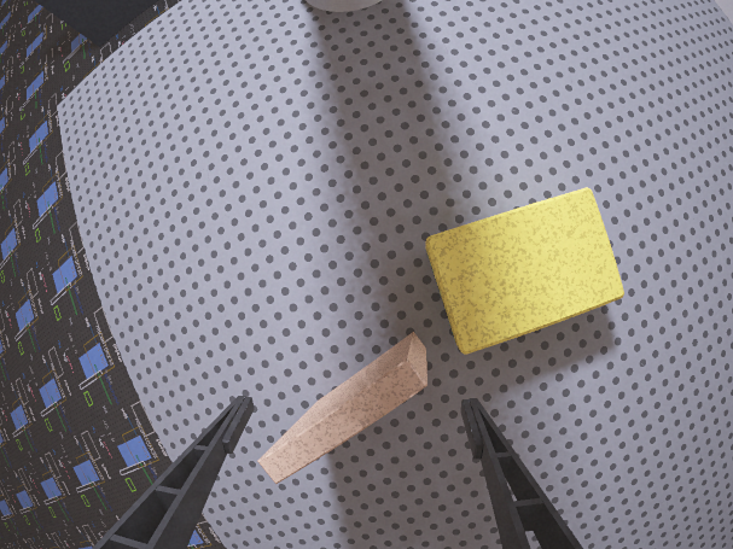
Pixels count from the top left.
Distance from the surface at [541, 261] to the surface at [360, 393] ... 13 cm
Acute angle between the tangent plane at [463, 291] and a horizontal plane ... 0 degrees
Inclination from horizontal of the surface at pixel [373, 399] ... 0 degrees
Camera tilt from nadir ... 8 degrees
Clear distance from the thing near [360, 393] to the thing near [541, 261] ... 2 cm
